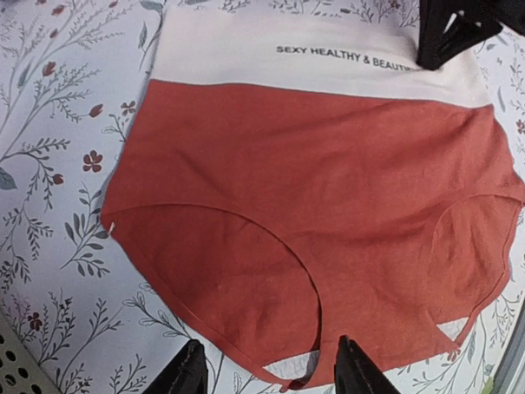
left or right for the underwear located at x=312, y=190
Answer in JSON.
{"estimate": "right"}

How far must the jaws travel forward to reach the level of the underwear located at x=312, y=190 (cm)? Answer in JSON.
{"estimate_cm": 11.3}

